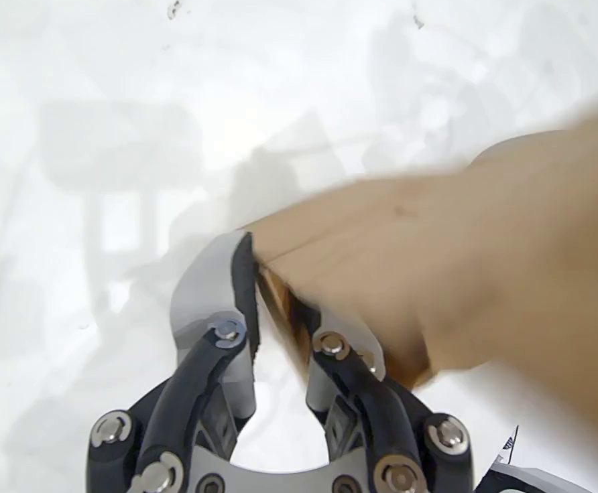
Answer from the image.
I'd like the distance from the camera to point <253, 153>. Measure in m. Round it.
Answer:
approx. 0.18 m
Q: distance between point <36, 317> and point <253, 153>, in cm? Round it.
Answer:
approx. 13 cm
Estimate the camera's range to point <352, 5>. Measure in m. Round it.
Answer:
approx. 0.20 m
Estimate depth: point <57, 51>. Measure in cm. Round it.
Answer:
approx. 13 cm
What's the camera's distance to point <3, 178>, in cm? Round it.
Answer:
approx. 13 cm
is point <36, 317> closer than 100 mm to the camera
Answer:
no
